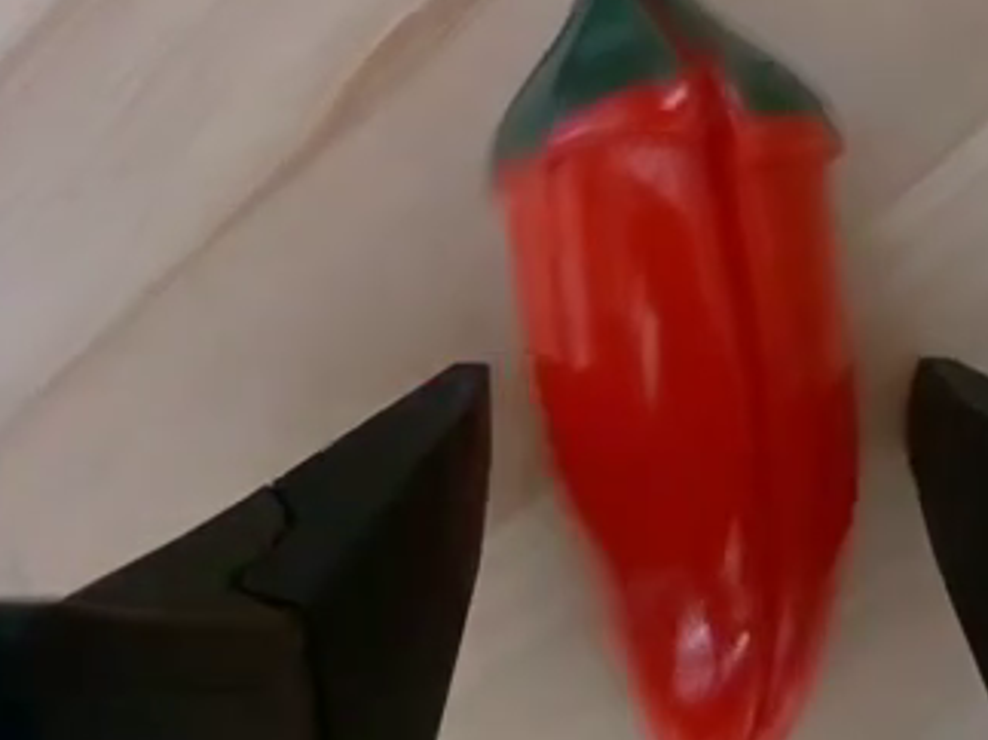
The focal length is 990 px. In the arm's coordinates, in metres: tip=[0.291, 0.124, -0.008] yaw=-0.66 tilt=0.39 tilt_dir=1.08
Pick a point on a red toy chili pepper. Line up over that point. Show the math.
Red toy chili pepper: pixel (671, 145)
Going straight down, the gripper lands at: (678, 402)
Offset right in the image ≈ 0.000 m
Offset up in the image ≈ 0.025 m
Image right, in the arm's axes = (cos(yaw), sin(yaw)) = (cos(-0.66), sin(-0.66)) = (0.790, -0.613)
Image up, in the arm's axes = (-sin(yaw), cos(yaw)) = (0.613, 0.790)
Move = offset right · image right + offset up · image up = 0.000 · (0.790, -0.613) + 0.025 · (0.613, 0.790) = (0.015, 0.020) m
Target = tip + move = (0.291, 0.124) + (0.015, 0.020) = (0.306, 0.144) m
Distance to move = √(0.015² + 0.020²) = 0.025 m
Lined up before the move (within 0.02 m)? 0.025 ≥ 0.02, so no
